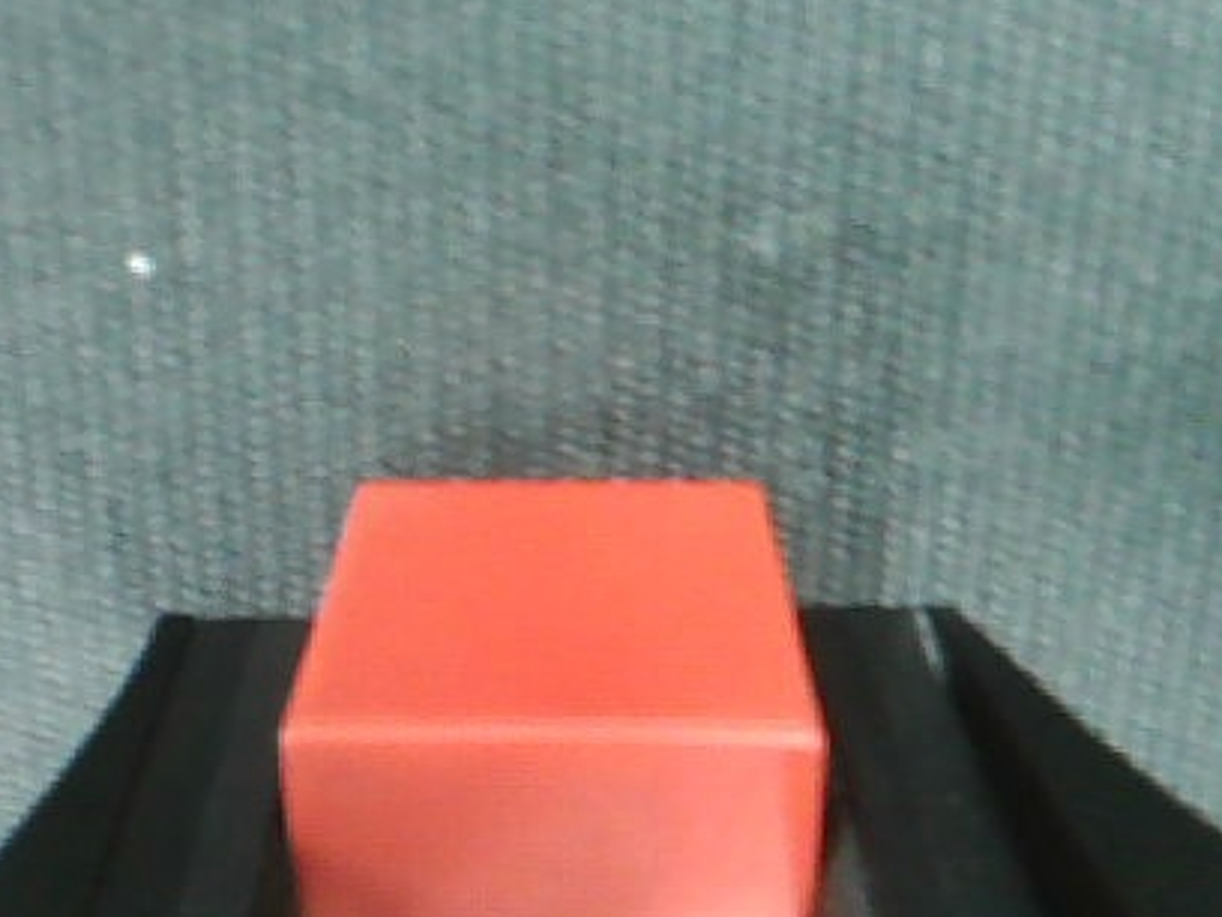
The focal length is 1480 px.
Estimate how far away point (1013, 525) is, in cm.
12.1
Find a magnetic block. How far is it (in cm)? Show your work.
Position in the image: (555, 735)
Opposite edges: (283, 780), (822, 780)
Size in pixels = 822 − 283 = 539 px
Real size ≈ 3.2 cm
Distance = focal length × real size / size in pixels = 1480 × 3.2 / 539 = 8.8 cm
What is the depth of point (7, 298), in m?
0.118
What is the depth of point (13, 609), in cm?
12.7
